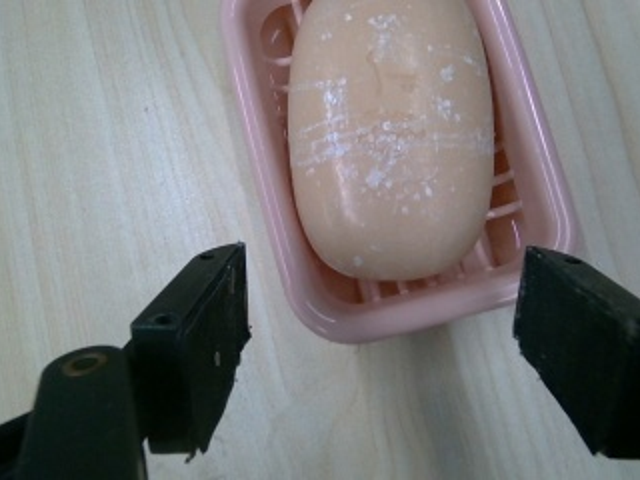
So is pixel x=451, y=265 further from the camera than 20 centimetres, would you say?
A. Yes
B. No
B. No
